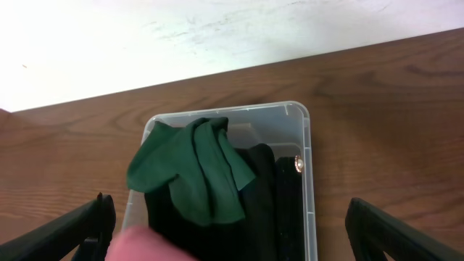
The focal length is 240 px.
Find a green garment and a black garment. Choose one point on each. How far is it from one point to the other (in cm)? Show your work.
Green garment: at (187, 158), depth: about 32.1 cm
Black garment: at (288, 187), depth: about 31.3 cm
Offset in the image plane: about 14.2 cm
Depth offset = 32.1 - 31.3 = 0.8 cm
Total distance = sqrt(offset in the image plane^2 + depth offset^2) = sqrt(14.2^2 + 0.8^2) = 14.2 cm
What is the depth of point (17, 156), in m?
0.728
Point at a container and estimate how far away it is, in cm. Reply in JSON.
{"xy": [271, 123], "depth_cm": 40.6}
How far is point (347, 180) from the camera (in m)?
0.396
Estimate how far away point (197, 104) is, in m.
0.570
